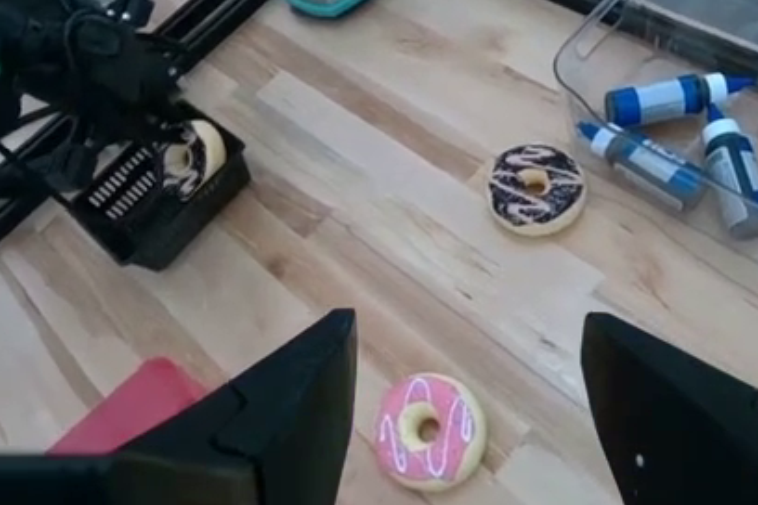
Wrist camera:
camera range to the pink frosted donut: 42 cm
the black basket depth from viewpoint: 59 cm
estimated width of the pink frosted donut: 8 cm
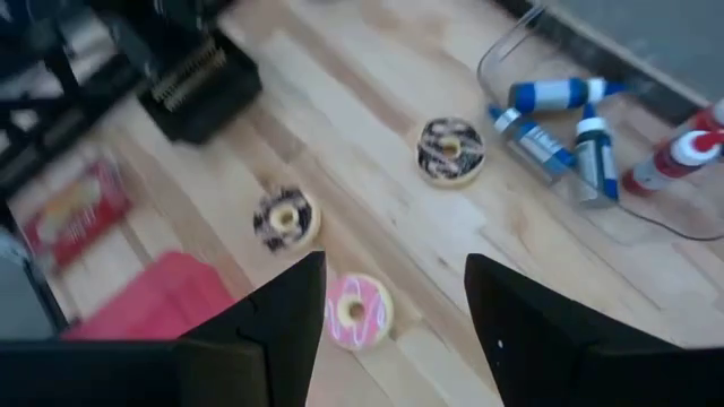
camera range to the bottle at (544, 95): 42 cm
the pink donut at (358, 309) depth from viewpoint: 41 cm
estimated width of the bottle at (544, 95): 3 cm
